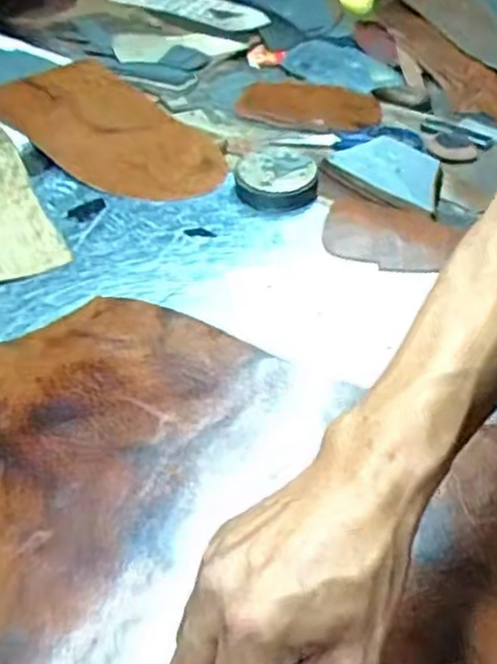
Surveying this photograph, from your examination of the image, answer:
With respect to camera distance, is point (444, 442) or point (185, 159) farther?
point (185, 159)

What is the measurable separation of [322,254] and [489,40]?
0.630 m

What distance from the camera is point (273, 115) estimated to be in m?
0.801

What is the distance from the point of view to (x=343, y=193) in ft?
2.180

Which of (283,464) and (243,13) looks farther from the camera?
(243,13)

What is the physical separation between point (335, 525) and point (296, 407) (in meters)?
0.185

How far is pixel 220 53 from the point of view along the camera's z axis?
930mm

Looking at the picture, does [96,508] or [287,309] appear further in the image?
[287,309]

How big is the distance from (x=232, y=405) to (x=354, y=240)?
0.209 meters

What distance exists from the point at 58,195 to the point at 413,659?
0.486 m

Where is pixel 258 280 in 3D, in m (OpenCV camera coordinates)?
(0.008, -0.042, 0.566)

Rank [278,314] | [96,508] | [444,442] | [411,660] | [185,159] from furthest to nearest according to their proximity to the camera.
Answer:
[185,159] → [278,314] → [96,508] → [411,660] → [444,442]

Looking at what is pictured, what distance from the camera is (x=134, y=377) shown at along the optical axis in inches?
19.13

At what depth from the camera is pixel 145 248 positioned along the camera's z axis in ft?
1.955

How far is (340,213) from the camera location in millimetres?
638

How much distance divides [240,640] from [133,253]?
38.3 cm

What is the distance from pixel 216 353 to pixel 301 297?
9.3 cm

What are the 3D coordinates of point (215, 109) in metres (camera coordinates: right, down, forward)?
(-0.041, -0.270, 0.842)

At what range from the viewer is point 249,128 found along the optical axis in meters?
0.789

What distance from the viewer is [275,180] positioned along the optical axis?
0.638m

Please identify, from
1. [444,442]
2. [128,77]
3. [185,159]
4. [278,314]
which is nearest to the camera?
[444,442]

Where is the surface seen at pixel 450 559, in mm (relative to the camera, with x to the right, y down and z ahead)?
(110, 123, 387)

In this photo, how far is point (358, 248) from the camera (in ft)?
1.944
